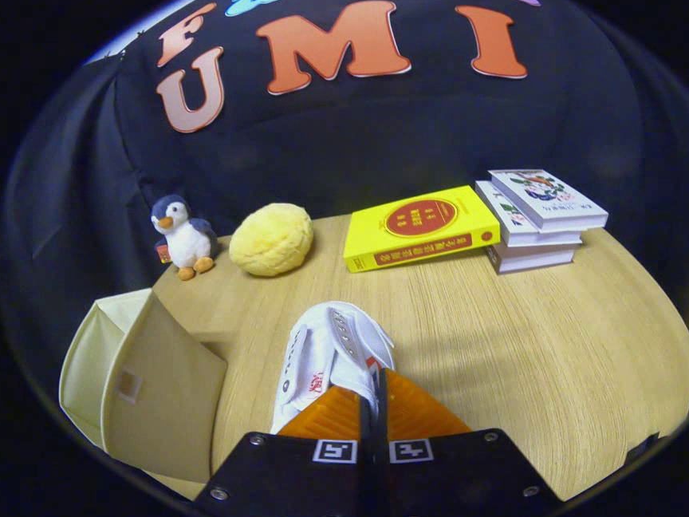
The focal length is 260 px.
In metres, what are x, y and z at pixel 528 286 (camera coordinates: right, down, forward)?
(0.282, 0.050, 0.331)

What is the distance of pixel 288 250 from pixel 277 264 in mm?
39

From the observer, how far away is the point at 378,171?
619mm

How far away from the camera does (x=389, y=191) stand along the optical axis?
2.130 feet

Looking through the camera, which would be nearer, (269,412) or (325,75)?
(269,412)

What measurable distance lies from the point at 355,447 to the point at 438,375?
244 millimetres

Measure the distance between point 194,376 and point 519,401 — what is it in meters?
0.39

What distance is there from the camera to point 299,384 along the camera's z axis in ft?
0.45

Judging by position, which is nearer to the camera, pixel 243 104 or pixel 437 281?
pixel 437 281

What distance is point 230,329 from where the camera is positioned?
0.41 meters

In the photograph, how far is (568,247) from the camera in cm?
32.8

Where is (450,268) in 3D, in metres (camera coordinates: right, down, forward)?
(0.176, 0.019, 0.409)

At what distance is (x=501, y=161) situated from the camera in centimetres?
52.1

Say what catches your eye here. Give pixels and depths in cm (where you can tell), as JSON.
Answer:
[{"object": "wooden table", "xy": [532, 349], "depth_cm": 24.5}, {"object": "white shoe", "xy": [331, 349], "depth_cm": 14.8}, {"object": "penguin plush", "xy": [182, 238], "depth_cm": 54.4}, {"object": "round yellow plush", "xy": [271, 239], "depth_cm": 44.9}, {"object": "yellow book", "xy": [419, 228], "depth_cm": 43.3}, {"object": "beige storage box", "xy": [151, 381]}]

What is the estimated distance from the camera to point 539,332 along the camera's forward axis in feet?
0.86

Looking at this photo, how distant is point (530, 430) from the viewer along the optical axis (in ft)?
0.53

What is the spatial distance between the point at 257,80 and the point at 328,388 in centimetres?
74.9
